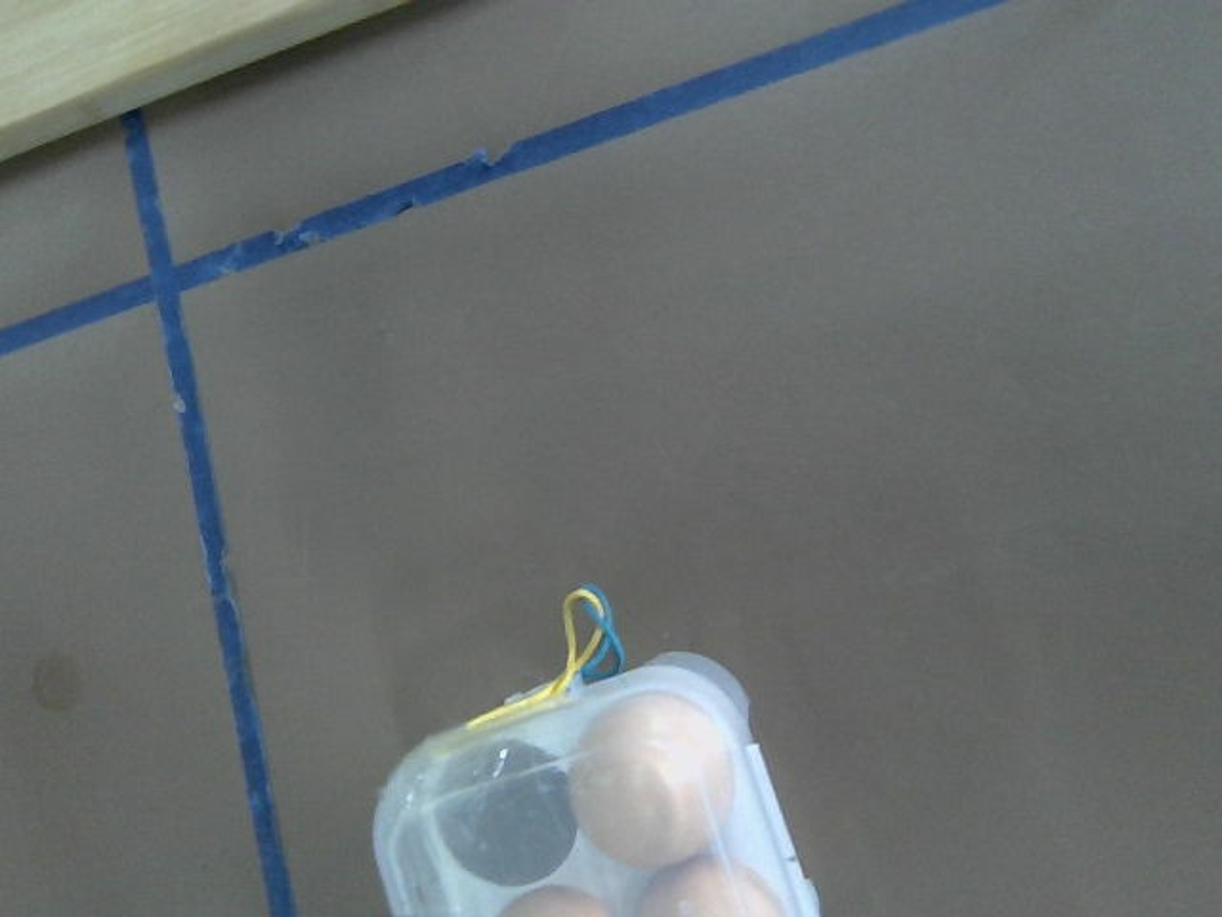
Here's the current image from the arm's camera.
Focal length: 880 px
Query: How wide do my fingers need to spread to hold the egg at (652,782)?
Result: About 4.3 cm.
